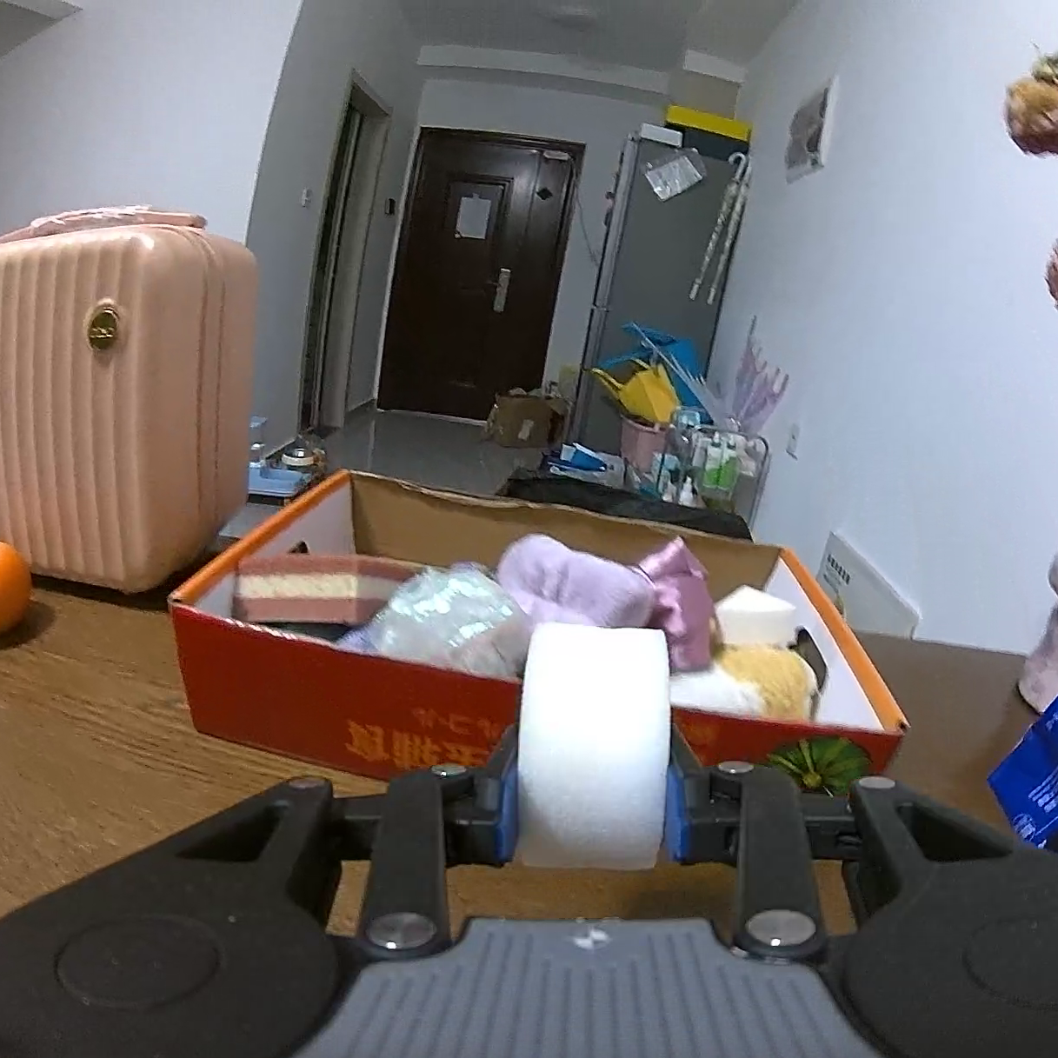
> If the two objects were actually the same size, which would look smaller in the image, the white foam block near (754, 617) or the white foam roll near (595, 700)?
the white foam block
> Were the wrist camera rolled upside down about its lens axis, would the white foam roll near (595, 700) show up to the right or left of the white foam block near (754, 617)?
right
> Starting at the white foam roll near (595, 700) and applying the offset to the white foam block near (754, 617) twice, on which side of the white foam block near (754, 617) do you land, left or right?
right
